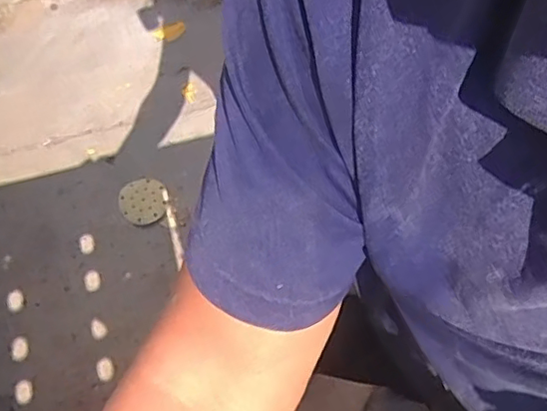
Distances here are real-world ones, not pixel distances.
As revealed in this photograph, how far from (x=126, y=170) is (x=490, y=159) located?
148.1 centimetres

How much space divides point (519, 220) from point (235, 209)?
0.401 ft

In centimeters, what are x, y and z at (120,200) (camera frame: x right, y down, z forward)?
(-41.6, -1.5, 157.2)

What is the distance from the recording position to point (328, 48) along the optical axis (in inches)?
8.08

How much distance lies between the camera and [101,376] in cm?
141.4

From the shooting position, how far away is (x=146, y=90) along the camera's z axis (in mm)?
1725

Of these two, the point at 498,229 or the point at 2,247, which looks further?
the point at 2,247

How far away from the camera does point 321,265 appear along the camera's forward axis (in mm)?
270

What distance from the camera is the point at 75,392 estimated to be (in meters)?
1.407

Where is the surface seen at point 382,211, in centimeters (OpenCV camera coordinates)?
(4.6, 0.3, 24.5)

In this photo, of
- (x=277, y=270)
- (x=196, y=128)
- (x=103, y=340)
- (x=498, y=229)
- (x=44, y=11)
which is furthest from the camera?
(x=44, y=11)

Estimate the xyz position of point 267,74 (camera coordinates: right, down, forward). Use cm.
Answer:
(-0.3, -5.3, 23.5)

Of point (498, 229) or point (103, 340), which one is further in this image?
point (103, 340)

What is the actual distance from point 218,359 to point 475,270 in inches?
5.66

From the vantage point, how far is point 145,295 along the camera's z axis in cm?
150.6

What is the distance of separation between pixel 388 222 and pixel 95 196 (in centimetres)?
142.4

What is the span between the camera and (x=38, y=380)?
4.641 feet

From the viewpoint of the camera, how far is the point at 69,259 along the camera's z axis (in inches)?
59.90

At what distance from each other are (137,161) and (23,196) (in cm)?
32.0

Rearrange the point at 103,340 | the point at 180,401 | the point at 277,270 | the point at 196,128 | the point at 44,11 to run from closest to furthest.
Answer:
the point at 277,270 < the point at 180,401 < the point at 103,340 < the point at 196,128 < the point at 44,11

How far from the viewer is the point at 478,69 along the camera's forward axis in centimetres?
19.3

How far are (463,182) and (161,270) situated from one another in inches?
53.69

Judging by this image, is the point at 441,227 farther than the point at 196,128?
No
